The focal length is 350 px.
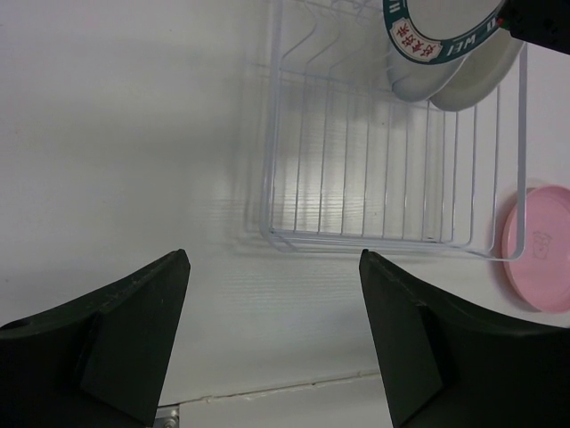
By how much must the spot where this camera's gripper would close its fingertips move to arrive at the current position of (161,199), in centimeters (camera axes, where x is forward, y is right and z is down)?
(24.0, -13.5, -3.5)

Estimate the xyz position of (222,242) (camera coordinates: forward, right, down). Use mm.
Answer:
(407, -77, 33)

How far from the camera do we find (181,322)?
389 millimetres

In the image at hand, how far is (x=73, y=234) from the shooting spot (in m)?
0.36

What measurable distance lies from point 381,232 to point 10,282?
1.393 feet

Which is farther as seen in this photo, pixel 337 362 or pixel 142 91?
pixel 337 362

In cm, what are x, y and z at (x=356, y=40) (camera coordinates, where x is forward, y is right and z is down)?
(47.3, 9.3, -23.7)

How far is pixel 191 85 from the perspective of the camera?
404 millimetres

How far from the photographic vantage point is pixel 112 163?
0.38 m

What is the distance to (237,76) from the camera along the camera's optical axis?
1.380 feet

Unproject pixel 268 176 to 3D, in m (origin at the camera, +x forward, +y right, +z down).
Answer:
(0.426, -0.024, -0.047)

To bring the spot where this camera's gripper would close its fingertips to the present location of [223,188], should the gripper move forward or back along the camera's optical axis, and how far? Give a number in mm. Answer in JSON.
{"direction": "forward", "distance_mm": 261}

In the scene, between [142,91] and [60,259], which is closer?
[60,259]

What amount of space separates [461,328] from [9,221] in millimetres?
419

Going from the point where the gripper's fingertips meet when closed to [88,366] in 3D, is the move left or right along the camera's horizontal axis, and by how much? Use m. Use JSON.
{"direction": "left", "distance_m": 0.037}

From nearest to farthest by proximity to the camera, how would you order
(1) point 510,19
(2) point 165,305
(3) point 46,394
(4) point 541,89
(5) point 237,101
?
(3) point 46,394
(2) point 165,305
(1) point 510,19
(5) point 237,101
(4) point 541,89

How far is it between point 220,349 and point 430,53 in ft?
1.26

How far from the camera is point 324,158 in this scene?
1.479 ft

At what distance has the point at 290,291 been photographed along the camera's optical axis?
16.91 inches

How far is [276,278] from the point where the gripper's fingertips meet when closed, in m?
0.28

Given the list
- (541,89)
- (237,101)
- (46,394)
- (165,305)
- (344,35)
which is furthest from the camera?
(541,89)

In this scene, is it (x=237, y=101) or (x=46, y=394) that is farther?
(x=237, y=101)

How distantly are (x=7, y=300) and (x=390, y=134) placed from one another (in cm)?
48.4

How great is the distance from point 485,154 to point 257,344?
0.44m

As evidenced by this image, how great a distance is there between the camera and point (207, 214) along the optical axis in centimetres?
40.4

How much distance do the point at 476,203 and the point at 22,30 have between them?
1.993 feet

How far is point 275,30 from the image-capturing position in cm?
43.5
